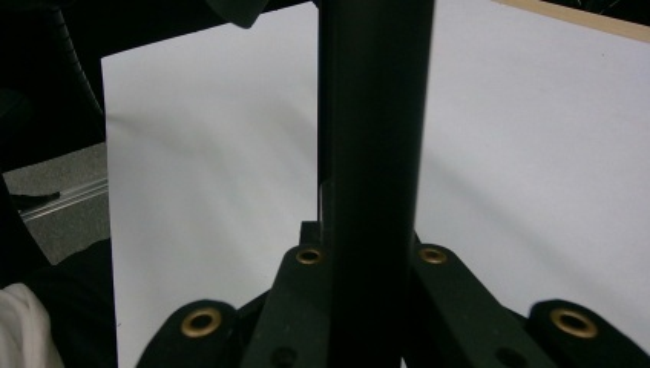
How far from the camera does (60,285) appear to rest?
297mm

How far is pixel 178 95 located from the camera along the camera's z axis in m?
0.35

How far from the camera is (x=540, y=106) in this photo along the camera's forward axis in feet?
0.88

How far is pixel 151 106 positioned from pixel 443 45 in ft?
1.05

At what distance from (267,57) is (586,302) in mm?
367

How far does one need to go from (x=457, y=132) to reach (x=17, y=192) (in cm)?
162.9

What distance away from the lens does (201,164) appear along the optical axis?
0.857ft

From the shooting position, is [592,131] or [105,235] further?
[105,235]

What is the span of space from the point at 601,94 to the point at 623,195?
0.398 ft

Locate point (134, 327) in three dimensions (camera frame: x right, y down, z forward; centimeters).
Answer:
(-9.9, 7.5, 17.2)

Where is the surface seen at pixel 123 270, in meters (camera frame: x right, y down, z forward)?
(-0.120, 0.052, 0.198)

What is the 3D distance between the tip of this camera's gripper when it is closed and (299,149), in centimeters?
15.6

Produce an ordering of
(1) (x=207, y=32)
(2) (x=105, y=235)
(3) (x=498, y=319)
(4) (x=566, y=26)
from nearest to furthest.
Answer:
(3) (x=498, y=319), (4) (x=566, y=26), (1) (x=207, y=32), (2) (x=105, y=235)

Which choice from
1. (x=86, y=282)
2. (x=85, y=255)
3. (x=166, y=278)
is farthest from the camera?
(x=85, y=255)

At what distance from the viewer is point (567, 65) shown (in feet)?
1.02

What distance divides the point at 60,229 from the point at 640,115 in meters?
1.44

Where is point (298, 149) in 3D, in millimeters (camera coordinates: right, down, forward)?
(-21, -27, 263)

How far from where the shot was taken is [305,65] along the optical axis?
366 mm

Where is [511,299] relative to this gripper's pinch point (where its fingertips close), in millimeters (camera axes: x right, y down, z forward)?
(82, 50, 48)

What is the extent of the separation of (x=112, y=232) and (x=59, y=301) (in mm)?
127

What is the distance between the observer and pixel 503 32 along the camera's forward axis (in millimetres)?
376

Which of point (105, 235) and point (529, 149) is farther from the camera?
point (105, 235)

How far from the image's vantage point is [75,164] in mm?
1355

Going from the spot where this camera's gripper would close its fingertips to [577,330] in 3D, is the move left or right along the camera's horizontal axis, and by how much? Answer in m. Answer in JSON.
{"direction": "right", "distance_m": 0.032}

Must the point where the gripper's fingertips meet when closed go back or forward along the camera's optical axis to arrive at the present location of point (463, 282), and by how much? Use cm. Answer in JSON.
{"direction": "back", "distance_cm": 4.9}

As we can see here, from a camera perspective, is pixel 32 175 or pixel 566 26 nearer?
pixel 566 26

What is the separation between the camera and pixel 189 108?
1.073 ft
